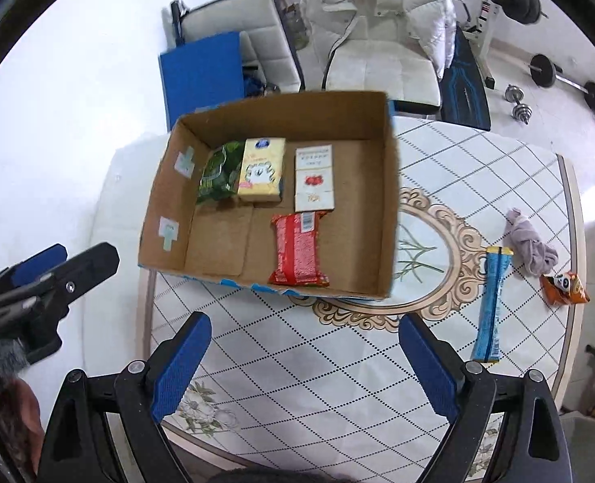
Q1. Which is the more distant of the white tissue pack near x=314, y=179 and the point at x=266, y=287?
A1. white tissue pack near x=314, y=179

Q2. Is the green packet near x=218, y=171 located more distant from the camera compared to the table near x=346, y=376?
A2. yes

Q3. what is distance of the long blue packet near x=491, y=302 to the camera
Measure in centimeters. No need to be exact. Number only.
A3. 26

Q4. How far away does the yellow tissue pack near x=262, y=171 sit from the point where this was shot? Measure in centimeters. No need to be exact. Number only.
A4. 35

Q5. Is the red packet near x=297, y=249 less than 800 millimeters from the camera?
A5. yes

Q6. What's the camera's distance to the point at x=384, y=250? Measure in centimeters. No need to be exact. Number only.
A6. 29

